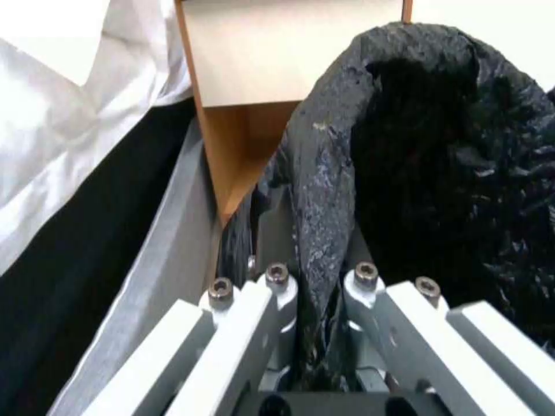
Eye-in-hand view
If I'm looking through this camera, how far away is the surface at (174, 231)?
~19.5 inches.
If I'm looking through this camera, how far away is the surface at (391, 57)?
~5.9 inches.
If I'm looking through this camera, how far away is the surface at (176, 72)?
~21.7 inches.
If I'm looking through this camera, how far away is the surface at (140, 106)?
~14.7 inches.
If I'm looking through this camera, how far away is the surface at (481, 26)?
~17.4 inches.
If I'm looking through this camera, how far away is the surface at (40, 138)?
~10.3 inches.
